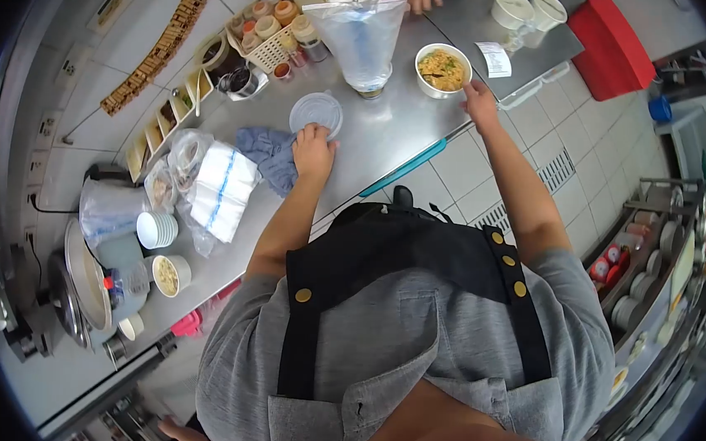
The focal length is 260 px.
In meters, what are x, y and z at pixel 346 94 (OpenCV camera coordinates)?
(-0.022, -0.356, 0.658)

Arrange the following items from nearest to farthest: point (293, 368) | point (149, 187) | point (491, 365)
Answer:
point (491, 365) → point (293, 368) → point (149, 187)

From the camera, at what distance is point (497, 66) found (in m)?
0.513

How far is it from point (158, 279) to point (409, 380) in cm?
85.0

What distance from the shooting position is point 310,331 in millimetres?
192

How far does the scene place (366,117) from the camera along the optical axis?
25.49 inches

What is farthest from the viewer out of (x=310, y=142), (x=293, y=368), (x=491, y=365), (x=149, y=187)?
(x=149, y=187)

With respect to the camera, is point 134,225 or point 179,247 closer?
point 134,225

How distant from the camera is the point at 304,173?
1.707 ft

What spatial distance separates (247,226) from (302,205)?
29.3cm

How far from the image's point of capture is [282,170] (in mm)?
593

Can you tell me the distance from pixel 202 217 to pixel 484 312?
29.00 inches

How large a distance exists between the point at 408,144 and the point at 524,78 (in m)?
0.434

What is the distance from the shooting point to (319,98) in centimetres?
59.1

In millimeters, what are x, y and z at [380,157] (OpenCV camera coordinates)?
(70, -159, 632)

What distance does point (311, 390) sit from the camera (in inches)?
5.93

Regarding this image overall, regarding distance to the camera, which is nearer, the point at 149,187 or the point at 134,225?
the point at 134,225

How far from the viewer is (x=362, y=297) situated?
0.703 ft

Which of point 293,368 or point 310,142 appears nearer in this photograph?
point 293,368

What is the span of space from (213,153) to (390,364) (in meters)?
0.660

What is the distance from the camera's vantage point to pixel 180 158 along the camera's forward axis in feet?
1.885

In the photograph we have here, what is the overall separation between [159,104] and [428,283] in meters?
0.847

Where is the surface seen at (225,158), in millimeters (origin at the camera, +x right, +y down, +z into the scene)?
(-341, -162, 605)
